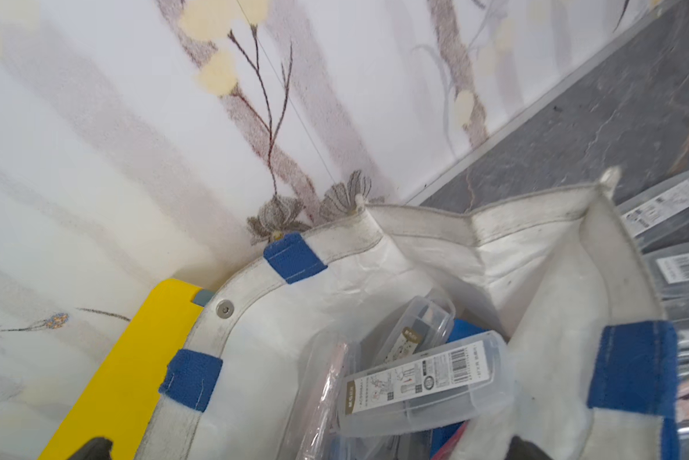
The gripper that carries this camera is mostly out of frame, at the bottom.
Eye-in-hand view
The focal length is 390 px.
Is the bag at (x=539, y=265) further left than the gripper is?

no

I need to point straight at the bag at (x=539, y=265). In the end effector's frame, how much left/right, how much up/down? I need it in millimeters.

The gripper should go 142 mm right and 38 mm down.

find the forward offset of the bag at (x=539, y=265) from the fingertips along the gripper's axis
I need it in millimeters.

145 mm along the approach axis.

